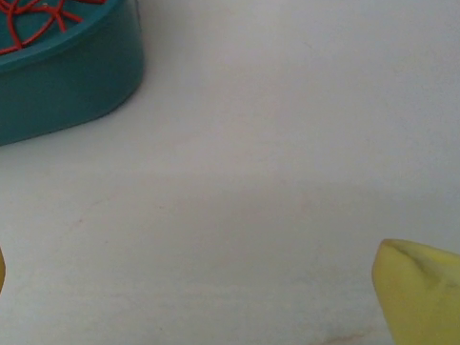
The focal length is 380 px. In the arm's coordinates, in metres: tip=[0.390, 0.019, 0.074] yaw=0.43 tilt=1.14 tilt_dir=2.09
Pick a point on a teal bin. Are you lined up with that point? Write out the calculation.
Teal bin: pixel (52, 86)
Spot straight below the gripper: (216, 312)
Offset right in the image ~ -0.068 m
Offset up in the image ~ 0.089 m
Image right, in the arm's axes = (cos(yaw), sin(yaw)) = (cos(0.43), sin(0.43)) = (0.909, 0.417)
Image up, in the arm's axes = (-sin(yaw), cos(yaw)) = (-0.417, 0.909)
Move = offset right * image right + offset up * image up = -0.068 * (0.909, 0.417) + 0.089 * (-0.417, 0.909) = (-0.099, 0.053) m
Target = tip + move = (0.390, 0.019) + (-0.099, 0.053) = (0.291, 0.072) m
Distance to move = sqrt((-0.099)**2 + 0.053**2) = 0.112 m
Lined up (within 0.02 m)? 0.112 >= 0.02, so no
